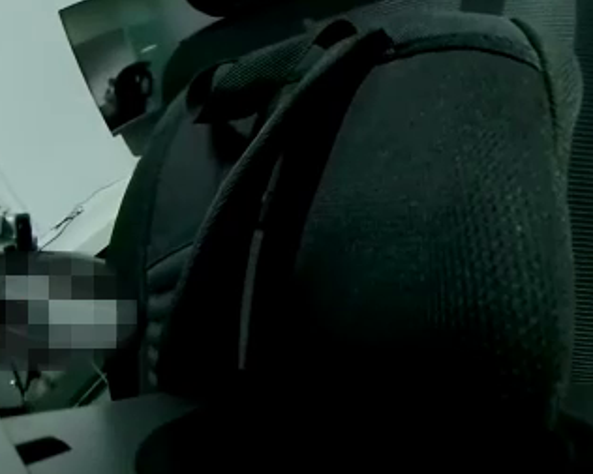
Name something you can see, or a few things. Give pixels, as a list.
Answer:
- backpack [436,246]

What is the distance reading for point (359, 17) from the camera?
0.228 metres

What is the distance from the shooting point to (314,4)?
0.255 meters

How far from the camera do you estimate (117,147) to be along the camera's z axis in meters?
0.844

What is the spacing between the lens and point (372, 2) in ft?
0.717

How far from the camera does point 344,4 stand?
0.236 meters
